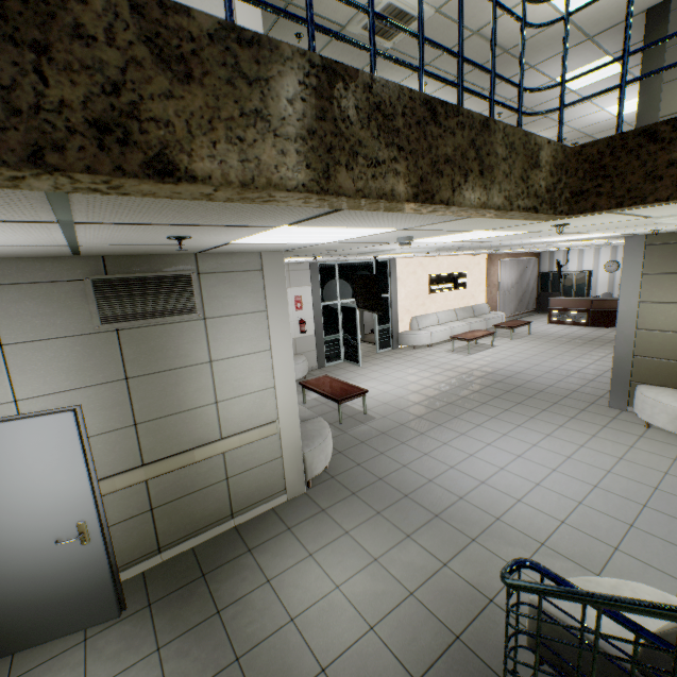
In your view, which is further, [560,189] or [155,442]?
[155,442]

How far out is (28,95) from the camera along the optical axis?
1.66 feet

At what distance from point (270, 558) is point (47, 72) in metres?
4.25

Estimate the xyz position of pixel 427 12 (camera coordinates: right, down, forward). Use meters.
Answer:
(1.35, -4.94, 5.14)

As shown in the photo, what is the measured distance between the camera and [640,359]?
247 inches

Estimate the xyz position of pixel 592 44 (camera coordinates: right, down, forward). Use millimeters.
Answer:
(4679, -5423, 6251)

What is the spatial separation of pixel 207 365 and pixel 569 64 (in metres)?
9.00

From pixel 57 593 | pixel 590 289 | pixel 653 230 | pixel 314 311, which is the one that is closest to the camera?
pixel 57 593

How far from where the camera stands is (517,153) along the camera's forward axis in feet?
4.23

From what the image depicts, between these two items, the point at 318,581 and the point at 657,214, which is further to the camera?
the point at 318,581

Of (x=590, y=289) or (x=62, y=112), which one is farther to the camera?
(x=590, y=289)

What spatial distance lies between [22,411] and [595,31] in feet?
32.2

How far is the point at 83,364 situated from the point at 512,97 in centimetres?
1016

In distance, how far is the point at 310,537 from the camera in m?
3.96

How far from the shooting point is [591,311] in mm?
14054

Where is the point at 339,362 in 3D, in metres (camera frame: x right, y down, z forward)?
(0.03, 0.81, 11.30)

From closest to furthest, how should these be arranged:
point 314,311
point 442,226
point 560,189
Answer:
1. point 560,189
2. point 442,226
3. point 314,311

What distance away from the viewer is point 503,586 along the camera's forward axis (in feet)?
10.6

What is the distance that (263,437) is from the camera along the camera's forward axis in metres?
4.27

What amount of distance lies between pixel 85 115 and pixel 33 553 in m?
3.75

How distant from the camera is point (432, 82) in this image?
7212 mm

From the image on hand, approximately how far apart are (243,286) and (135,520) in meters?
2.74

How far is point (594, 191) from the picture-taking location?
150 centimetres
